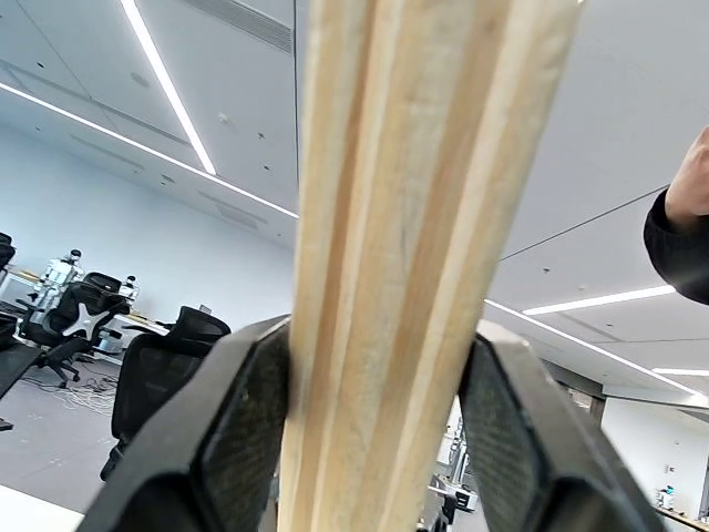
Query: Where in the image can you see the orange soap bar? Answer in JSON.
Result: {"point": null}
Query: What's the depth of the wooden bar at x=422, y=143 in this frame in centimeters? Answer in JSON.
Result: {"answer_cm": 6.4}
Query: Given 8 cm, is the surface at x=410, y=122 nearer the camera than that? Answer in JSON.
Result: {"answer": true}
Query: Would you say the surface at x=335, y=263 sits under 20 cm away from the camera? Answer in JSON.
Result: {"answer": true}
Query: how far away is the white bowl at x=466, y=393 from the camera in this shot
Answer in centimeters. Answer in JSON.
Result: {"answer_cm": null}
